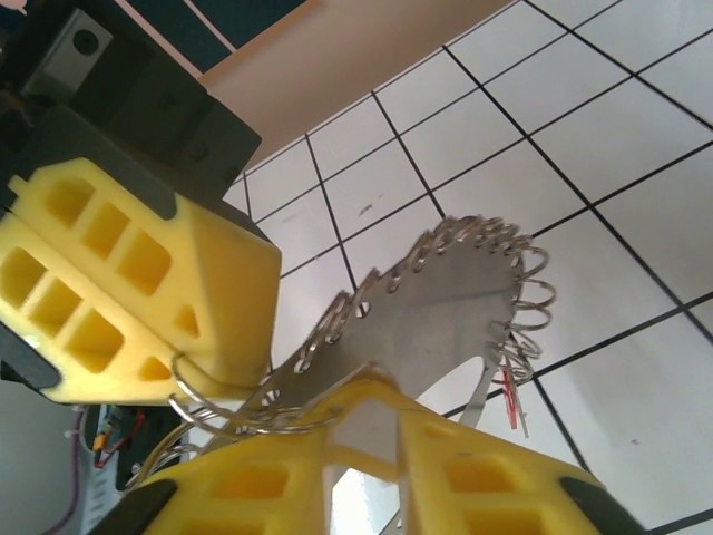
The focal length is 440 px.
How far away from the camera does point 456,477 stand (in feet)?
0.224

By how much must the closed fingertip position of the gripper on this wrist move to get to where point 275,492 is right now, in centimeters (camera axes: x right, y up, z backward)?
(-1.5, 0.0, 2.5)

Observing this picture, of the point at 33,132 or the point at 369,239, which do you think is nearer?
the point at 33,132

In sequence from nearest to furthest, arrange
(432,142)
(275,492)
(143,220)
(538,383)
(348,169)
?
1. (275,492)
2. (143,220)
3. (538,383)
4. (432,142)
5. (348,169)

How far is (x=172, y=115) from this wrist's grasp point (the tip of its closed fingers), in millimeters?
107

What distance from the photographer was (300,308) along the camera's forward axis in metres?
0.424

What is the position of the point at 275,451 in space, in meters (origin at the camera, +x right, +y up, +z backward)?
(-0.013, -0.030, -0.072)

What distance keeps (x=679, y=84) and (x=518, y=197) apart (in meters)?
0.154

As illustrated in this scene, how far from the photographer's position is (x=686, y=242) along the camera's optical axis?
0.953 ft

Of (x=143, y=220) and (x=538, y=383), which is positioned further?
(x=538, y=383)

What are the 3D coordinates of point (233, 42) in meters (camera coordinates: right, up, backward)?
(-0.147, 0.274, -0.523)

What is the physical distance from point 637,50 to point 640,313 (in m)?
0.258

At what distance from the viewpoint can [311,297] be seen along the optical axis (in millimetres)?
423

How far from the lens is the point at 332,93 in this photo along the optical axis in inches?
22.80

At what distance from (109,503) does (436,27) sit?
2.078ft

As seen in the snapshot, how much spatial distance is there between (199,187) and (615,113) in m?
0.381

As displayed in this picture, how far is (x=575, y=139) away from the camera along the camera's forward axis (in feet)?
1.223

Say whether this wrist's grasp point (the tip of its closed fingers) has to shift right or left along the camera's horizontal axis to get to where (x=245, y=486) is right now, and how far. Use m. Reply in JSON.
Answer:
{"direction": "left", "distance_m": 0.020}

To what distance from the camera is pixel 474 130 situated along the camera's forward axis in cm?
43.5

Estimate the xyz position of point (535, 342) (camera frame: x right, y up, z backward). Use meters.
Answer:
(0.124, -0.049, -0.304)

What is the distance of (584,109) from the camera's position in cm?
38.5

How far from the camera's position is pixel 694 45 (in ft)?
1.196

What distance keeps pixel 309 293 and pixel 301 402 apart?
0.330 metres

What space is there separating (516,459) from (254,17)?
0.567 metres

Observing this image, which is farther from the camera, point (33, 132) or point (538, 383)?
point (538, 383)

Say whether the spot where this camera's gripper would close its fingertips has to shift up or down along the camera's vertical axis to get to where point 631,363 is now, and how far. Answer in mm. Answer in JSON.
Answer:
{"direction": "down", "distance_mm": 22}

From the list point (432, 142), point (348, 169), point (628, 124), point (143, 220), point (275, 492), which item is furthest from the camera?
point (348, 169)
